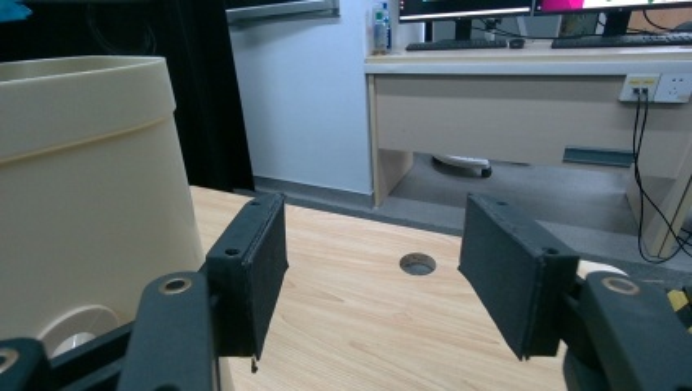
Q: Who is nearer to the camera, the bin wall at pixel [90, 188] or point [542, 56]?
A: Closer: the bin wall at pixel [90, 188]
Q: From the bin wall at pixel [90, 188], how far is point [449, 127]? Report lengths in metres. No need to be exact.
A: I get 1.49 m.
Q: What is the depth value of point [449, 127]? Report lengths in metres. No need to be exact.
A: Roughly 1.49 m.
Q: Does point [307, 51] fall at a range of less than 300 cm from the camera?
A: Yes.
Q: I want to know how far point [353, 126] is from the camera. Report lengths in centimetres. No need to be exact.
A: I'd estimate 167 cm.
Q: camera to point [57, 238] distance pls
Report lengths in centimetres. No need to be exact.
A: Looks like 12 cm.
